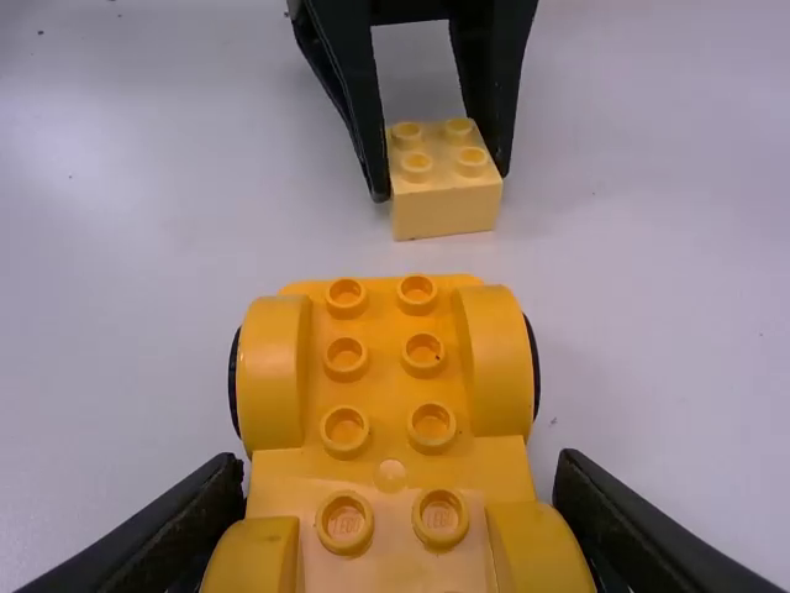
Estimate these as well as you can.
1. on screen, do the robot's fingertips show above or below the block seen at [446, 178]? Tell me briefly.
In the picture, the robot's fingertips are below the block seen at [446, 178].
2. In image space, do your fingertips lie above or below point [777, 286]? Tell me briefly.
In the shot, the fingertips are below point [777, 286].
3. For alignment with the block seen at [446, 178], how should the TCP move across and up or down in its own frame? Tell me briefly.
Move 13mm to the right and 44mm up.
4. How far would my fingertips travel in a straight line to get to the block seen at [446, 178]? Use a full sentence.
The distance from the fingertips to the block seen at [446, 178] is 85mm.
